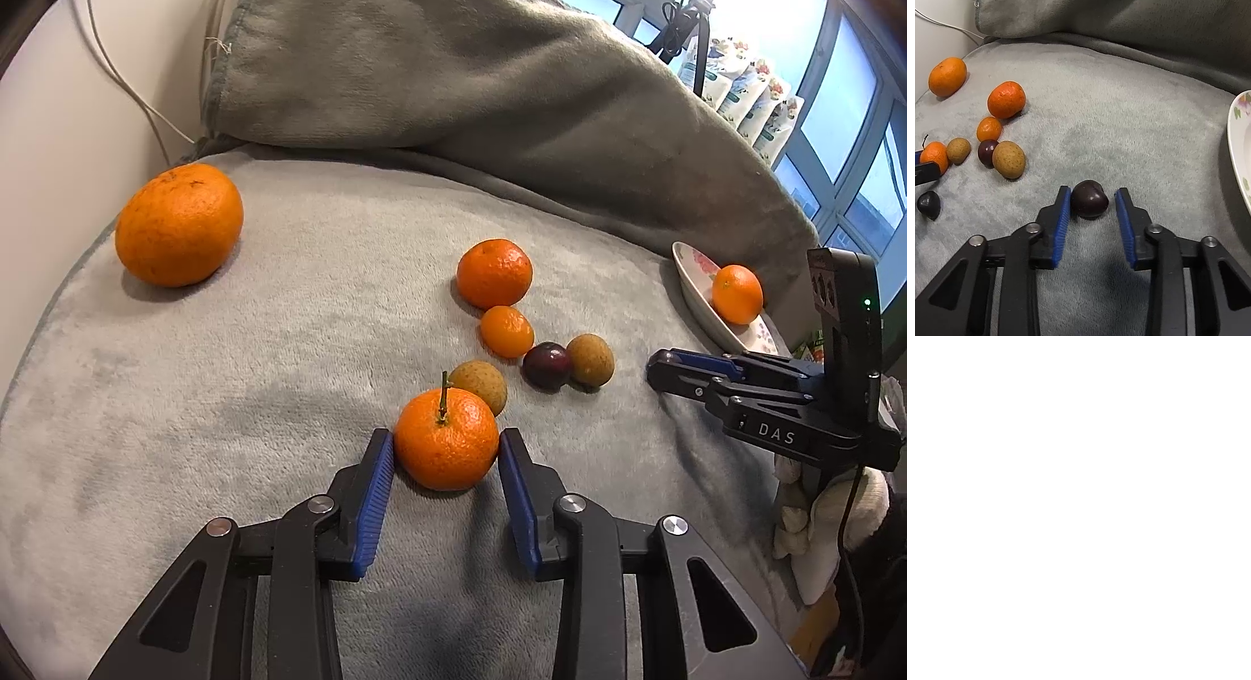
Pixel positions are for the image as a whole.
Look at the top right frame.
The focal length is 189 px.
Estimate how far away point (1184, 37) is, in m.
0.169
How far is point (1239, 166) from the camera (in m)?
0.098
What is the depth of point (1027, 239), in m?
0.069
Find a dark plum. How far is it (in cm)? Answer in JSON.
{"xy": [1088, 198], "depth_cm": 11.2}
